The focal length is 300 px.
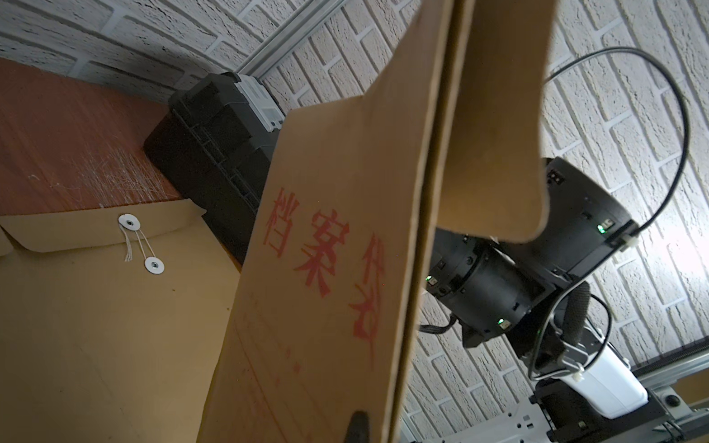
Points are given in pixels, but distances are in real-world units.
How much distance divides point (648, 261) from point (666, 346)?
0.197m

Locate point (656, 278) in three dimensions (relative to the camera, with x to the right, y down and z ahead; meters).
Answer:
(0.649, 0.114, 0.607)

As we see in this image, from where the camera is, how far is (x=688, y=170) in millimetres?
568

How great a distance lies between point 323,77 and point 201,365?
592 millimetres

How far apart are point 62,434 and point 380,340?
0.337 m

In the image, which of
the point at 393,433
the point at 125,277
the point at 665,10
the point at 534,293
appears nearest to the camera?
the point at 393,433

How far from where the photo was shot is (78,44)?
47.6cm

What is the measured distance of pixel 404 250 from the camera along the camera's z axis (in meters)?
0.075

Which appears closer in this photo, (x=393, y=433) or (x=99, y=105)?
(x=393, y=433)

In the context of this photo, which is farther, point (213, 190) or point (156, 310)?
point (213, 190)

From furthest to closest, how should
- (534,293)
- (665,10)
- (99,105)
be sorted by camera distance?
1. (665,10)
2. (99,105)
3. (534,293)

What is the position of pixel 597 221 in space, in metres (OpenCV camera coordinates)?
(0.158, 0.000, 0.188)

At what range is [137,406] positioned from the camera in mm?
309

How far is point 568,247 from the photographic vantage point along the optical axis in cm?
20.0

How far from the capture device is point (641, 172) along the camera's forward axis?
1.930 feet

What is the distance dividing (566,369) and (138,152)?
0.621 metres

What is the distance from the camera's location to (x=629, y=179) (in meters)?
0.595

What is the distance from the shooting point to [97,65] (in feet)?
1.700

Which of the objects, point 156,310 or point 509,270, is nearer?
point 509,270

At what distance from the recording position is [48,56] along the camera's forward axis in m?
0.464

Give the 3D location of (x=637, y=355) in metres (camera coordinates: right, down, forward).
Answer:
(0.651, 0.286, 0.638)

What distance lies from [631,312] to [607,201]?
66.7 cm

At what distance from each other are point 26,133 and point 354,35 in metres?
0.563
